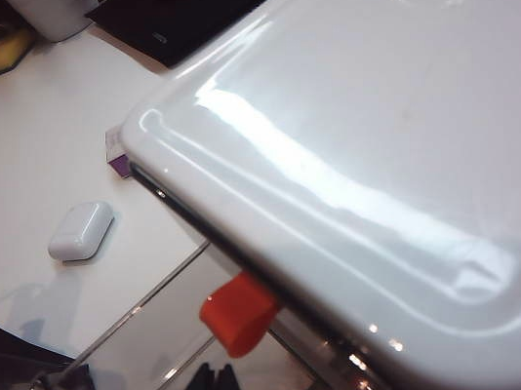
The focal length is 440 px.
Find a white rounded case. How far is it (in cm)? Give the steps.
Location: (82, 231)
Endpoints: (64, 261), (99, 201)
Apparent span = sqrt((99 - 64)^2 + (261 - 201)^2) = 69 px
Actual span: about 5.7 cm
Distance from the camera = focal length * actual span / apparent span = 440 * 5.7 / 69 = 36.3 cm
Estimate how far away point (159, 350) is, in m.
0.279
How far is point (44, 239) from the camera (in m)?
0.410
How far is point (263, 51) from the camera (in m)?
0.136
